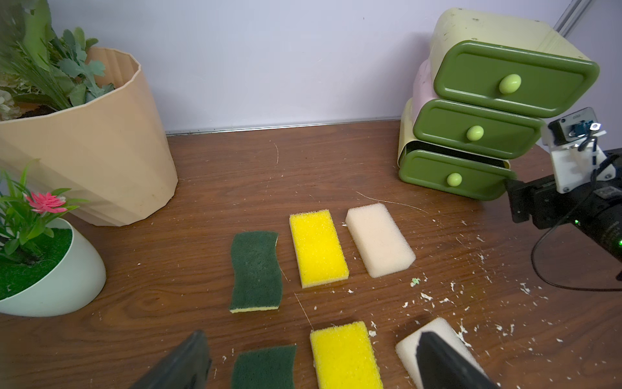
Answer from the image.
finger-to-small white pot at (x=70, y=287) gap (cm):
31.5
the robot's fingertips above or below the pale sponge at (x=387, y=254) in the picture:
below
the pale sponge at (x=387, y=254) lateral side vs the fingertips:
right
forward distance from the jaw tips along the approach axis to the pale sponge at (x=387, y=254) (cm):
20.6
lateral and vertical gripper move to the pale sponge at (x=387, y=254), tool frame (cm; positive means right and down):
[11.7, 11.9]
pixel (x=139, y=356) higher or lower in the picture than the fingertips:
lower
